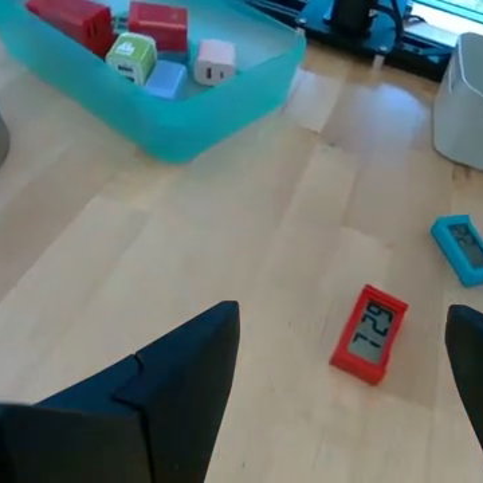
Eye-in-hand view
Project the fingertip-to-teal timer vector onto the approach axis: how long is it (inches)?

Roughly 9.5 inches

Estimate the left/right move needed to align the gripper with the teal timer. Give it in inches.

Right by 5.0 inches

